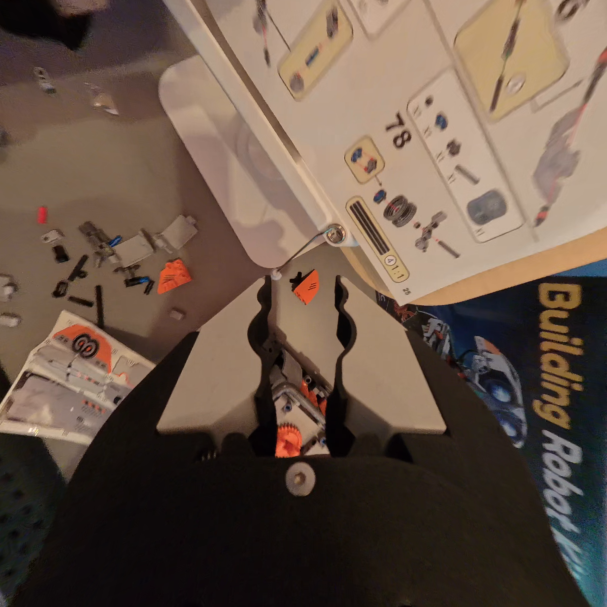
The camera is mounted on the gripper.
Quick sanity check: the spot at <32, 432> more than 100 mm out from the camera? yes
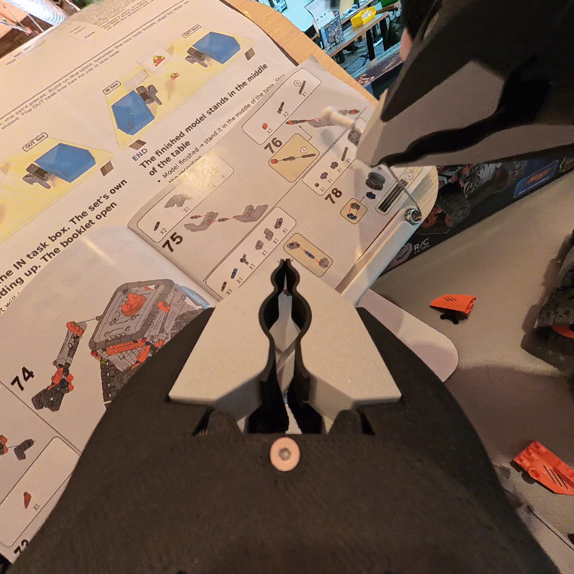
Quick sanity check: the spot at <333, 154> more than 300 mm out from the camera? no
